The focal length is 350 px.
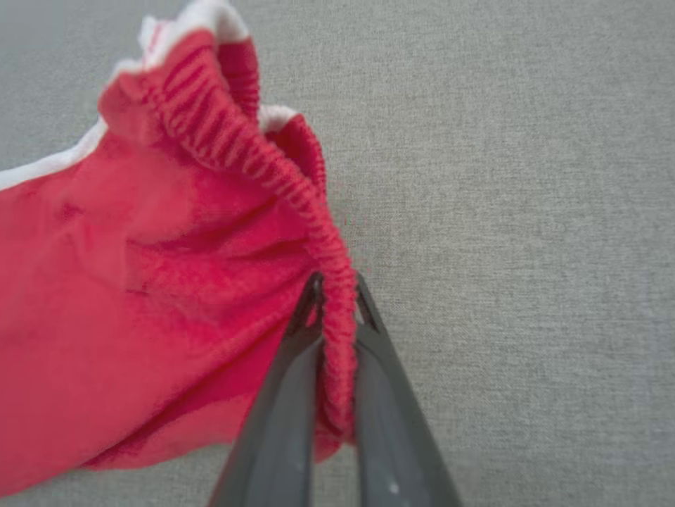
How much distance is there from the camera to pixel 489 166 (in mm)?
165

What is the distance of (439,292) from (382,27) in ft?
0.553

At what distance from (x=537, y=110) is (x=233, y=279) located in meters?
0.166

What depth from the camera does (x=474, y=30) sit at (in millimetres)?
201

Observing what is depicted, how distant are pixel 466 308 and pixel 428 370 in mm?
30

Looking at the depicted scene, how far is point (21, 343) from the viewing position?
158mm

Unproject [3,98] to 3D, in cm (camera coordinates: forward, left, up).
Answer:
(24.1, 25.3, 11.8)

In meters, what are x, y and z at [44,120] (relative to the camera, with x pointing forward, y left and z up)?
(0.222, 0.200, 0.091)

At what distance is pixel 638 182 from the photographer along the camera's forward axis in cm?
15.4

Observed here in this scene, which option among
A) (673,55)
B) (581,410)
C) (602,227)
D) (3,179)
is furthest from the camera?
(3,179)

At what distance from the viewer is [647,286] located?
13.9 centimetres

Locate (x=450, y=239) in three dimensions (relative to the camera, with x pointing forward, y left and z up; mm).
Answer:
(155, -50, 6)

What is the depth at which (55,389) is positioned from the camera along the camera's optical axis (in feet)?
0.494

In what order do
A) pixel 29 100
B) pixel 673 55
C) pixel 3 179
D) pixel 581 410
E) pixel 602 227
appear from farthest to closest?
1. pixel 29 100
2. pixel 3 179
3. pixel 673 55
4. pixel 602 227
5. pixel 581 410

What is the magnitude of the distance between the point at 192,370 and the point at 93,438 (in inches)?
2.13

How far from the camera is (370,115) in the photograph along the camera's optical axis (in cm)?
18.4

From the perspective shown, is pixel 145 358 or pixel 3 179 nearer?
pixel 145 358

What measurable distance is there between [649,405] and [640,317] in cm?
3.2

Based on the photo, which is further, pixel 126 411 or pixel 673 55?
pixel 673 55

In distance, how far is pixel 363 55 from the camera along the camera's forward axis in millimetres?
203

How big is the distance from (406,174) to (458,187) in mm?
25

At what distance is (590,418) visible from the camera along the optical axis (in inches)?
5.01

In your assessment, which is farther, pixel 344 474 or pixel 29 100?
pixel 29 100
